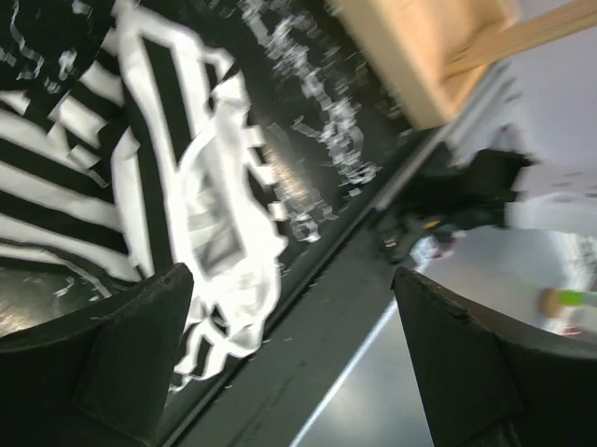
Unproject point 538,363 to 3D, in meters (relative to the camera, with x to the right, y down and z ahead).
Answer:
(0.042, 0.024, 0.064)

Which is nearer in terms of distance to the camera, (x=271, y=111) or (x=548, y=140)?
(x=271, y=111)

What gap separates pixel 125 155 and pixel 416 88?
0.37m

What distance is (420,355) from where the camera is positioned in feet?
0.40

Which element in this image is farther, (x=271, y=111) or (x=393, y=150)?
(x=393, y=150)

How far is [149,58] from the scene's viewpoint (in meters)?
0.26

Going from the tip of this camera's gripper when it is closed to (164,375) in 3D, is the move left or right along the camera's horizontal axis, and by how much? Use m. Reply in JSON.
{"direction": "left", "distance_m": 0.043}

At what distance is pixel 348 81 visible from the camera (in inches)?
18.01

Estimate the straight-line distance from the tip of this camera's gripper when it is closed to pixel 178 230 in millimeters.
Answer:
180

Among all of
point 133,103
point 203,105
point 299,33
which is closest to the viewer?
point 133,103

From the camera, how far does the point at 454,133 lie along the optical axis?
1.860 feet

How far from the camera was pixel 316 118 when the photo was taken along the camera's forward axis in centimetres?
43.5

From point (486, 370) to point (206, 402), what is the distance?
36.8cm

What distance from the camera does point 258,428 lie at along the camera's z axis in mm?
410

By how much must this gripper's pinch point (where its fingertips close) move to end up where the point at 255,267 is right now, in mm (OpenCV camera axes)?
(-42, 21, 210)

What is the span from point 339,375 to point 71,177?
37.5cm

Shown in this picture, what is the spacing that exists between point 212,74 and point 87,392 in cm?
26.3

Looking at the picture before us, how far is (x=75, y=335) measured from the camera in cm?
7.6

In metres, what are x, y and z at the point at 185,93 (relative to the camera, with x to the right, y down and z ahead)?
(-0.087, -0.101, 0.274)

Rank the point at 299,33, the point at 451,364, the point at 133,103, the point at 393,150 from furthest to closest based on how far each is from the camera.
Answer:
the point at 393,150
the point at 299,33
the point at 133,103
the point at 451,364

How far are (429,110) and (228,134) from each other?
29.9 centimetres

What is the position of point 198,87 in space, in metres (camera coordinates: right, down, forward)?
(-0.078, -0.108, 0.278)

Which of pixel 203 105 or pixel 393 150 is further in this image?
pixel 393 150

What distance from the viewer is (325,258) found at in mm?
456

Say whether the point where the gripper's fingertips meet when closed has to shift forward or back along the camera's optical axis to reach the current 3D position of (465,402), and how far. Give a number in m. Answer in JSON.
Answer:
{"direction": "back", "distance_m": 0.059}

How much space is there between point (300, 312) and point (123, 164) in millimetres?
262

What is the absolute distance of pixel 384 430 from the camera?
1.698ft
